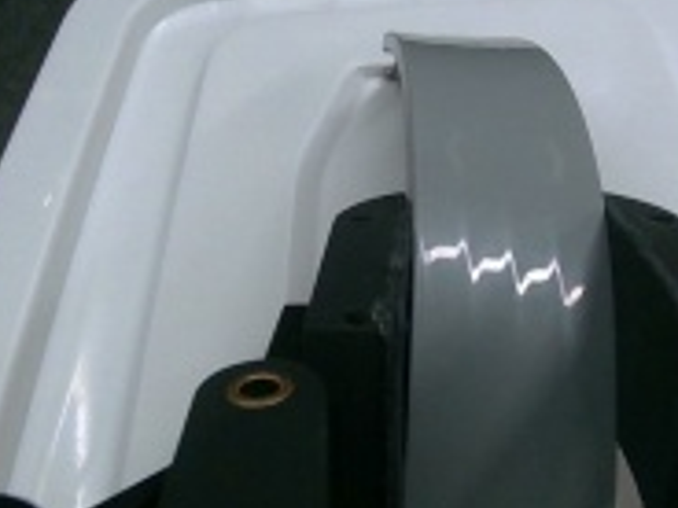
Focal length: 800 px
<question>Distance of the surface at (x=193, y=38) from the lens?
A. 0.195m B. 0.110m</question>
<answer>A. 0.195m</answer>
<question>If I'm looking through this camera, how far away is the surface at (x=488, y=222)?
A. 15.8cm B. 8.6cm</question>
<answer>B. 8.6cm</answer>
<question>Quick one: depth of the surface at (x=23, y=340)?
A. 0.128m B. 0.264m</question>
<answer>A. 0.128m</answer>
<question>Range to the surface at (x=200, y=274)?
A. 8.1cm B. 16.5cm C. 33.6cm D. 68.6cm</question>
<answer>B. 16.5cm</answer>
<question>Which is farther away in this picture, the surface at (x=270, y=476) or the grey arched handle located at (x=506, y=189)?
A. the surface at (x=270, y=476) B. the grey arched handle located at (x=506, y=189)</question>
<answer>B. the grey arched handle located at (x=506, y=189)</answer>
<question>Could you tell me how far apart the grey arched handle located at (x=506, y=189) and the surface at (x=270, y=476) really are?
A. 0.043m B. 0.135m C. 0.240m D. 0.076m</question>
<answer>A. 0.043m</answer>
